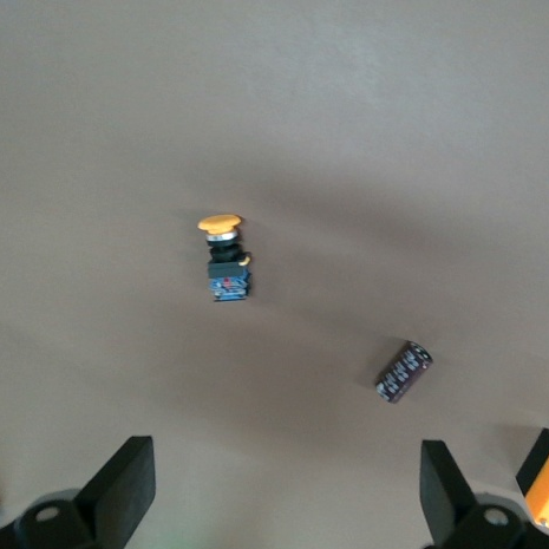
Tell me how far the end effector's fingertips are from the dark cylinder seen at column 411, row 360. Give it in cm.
31.6
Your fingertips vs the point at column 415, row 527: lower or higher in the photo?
higher
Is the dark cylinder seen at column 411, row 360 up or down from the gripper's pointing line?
down
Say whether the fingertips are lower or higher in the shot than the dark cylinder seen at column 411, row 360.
lower
